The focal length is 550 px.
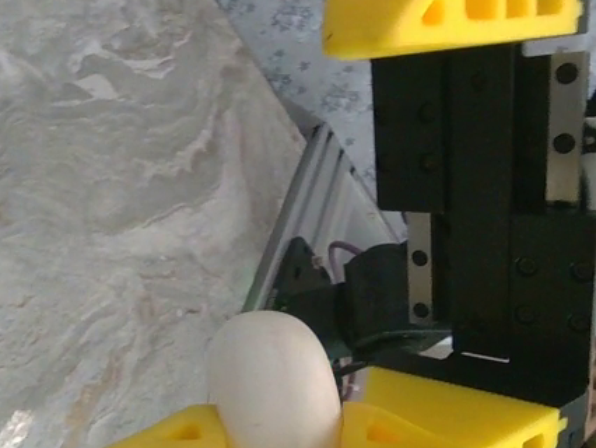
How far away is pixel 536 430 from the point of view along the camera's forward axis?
147 millimetres

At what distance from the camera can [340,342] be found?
444mm

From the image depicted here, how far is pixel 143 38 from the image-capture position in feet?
1.459

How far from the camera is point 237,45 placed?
576mm

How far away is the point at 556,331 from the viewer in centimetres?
16.8

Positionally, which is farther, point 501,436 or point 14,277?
point 14,277

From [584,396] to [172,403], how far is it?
0.267 metres

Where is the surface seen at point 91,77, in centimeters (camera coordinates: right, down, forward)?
(-14.6, -10.3, 38.3)

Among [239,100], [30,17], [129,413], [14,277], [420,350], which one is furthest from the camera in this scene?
[239,100]

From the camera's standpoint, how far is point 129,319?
0.348m

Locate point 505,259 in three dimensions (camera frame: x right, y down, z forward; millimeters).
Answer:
(64, 11, 172)

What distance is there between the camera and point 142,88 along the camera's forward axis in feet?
1.398

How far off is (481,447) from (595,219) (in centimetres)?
7.0

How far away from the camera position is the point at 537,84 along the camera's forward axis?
165mm

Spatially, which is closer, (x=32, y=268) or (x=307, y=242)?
(x=32, y=268)

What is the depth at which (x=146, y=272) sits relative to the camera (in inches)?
14.71

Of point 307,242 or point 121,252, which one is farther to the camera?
point 307,242

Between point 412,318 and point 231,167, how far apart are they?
0.325 metres

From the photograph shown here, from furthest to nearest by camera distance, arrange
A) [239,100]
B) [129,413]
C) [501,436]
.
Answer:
1. [239,100]
2. [129,413]
3. [501,436]

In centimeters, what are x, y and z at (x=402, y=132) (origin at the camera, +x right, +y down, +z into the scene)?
(3.3, -2.9, 18.0)

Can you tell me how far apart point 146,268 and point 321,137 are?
366mm

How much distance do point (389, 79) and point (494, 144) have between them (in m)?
0.039

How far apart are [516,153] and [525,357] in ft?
0.210
